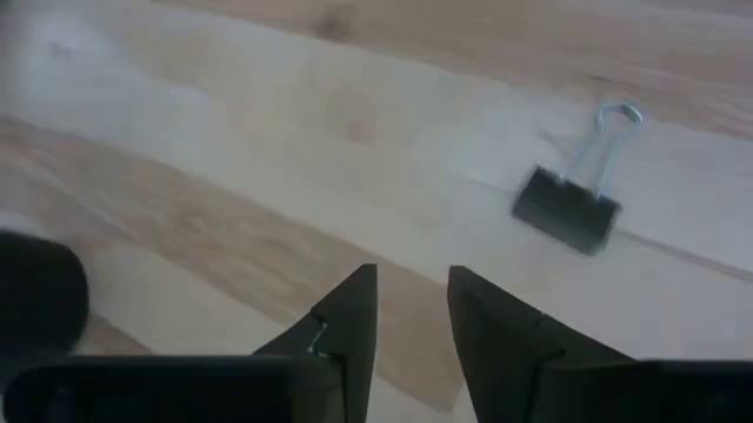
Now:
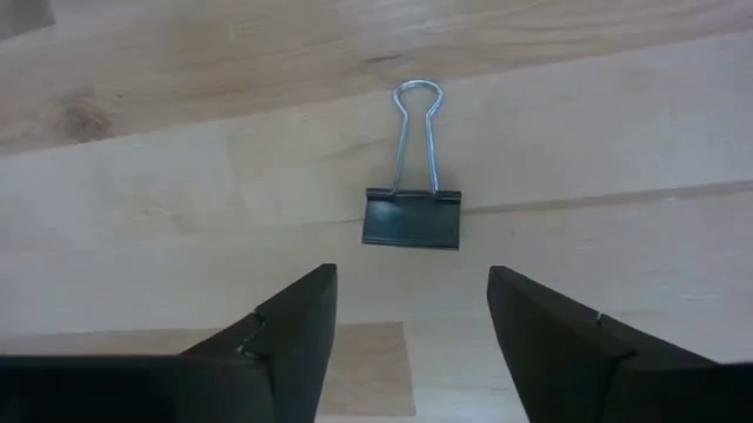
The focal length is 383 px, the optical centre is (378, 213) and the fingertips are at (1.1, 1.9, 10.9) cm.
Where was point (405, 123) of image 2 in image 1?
[598, 135]
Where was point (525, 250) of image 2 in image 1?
[655, 290]
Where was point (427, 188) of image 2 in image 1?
[592, 189]
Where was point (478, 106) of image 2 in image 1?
[667, 147]
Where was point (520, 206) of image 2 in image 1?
[670, 247]
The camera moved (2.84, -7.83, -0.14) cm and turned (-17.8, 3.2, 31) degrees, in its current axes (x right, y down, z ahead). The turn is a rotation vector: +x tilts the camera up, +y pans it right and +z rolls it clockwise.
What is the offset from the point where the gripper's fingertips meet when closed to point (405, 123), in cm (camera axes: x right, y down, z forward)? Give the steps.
In image 1: (598, 135)
Lens distortion: small
Corrected for the turn = (598, 135) rotated by (17.8, -3.2, -31) degrees = (491, -110)
Parallax in y = -110 - 123 = -233 px
Pixels from centre = -110 - 213 = -323 px
Depth = (focal length * move down - pixels from centre * move ahead) / parallax = (383 * (-7.83) - (-323) * (-0.14)) / (-233) = (-2998.89 - 45.22) / (-233) = -3044.11 / (-233) = 13.1 cm
Right of the camera = (x - centre x) * depth / focal length = (405 - 378) * 13.1 / 383 = 0.9 cm
Down from the camera = (y - centre y) * depth / focal length = (123 - 213) * 13.1 / 383 = -3.1 cm
From the fingertips = (right, down, depth) - fingertips = (0.9, -3.1, 13.1) - (1.1, 1.9, 10.9) = (-0.2, -5.0, 2.2) cm
Would closing now pinch that exact spot? no
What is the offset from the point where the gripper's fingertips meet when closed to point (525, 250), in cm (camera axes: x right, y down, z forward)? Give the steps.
In image 1: (655, 290)
Lens distortion: small
Corrected for the turn = (655, 290) rotated by (17.8, -3.2, -31) degrees = (604, 26)
Parallax in y = 26 - 250 = -224 px
Pixels from centre = 26 - 213 = -187 px
Depth = (focal length * move down - pixels from centre * move ahead) / parallax = (383 * (-7.83) - (-187) * (-0.14)) / (-224) = (-2998.89 - 26.18) / (-224) = -3025.07 / (-224) = 13.5 cm
Right of the camera = (x - centre x) * depth / focal length = (525 - 378) * 13.5 / 383 = 5.2 cm
Down from the camera = (y - centre y) * depth / focal length = (250 - 213) * 13.5 / 383 = 1.3 cm
From the fingertips = (right, down, depth) - fingertips = (5.2, 1.3, 13.5) - (1.1, 1.9, 10.9) = (4.1, -0.6, 2.6) cm
Would closing now pinch that exact spot? no
